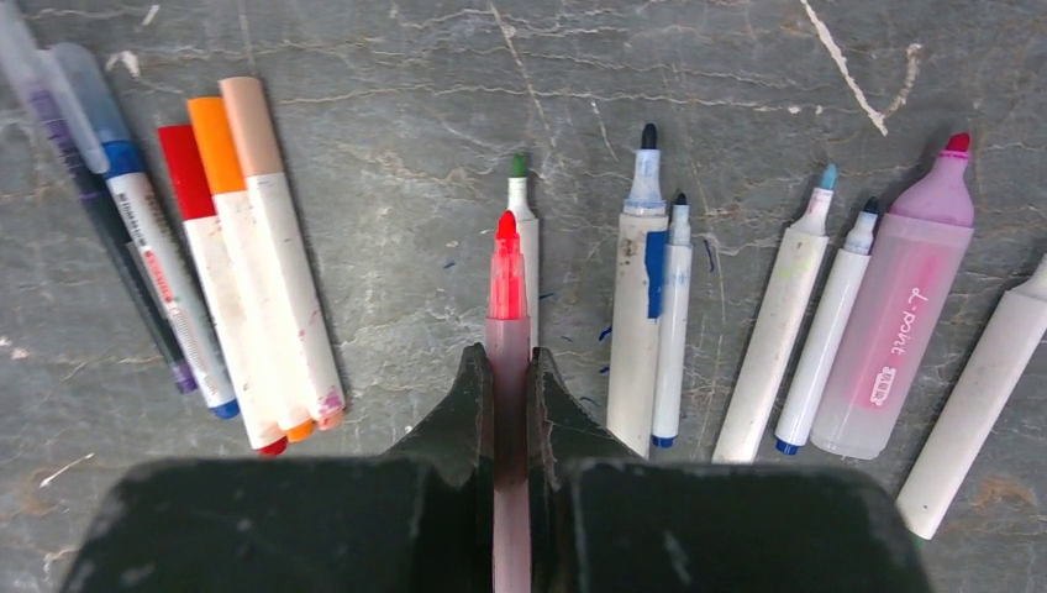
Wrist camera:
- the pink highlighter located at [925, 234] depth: 15.2 centimeters.
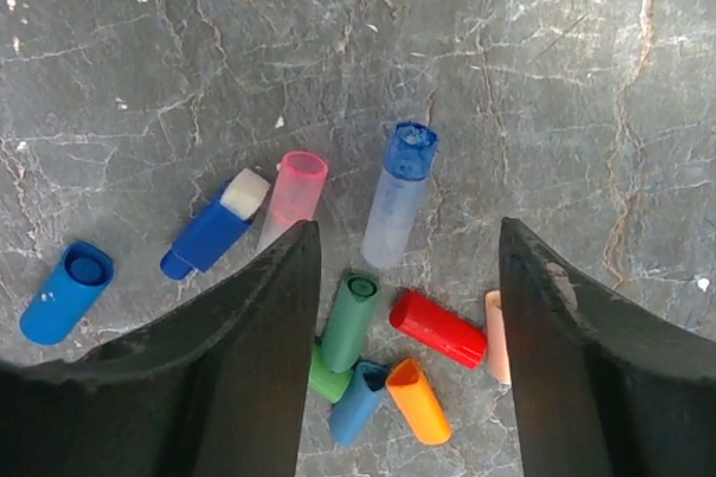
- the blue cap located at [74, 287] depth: 17.2 centimeters.
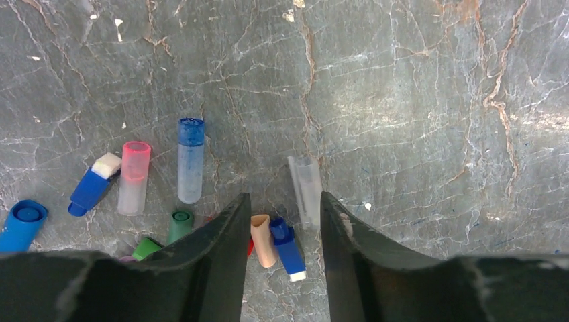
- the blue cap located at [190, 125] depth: 13.1 centimeters.
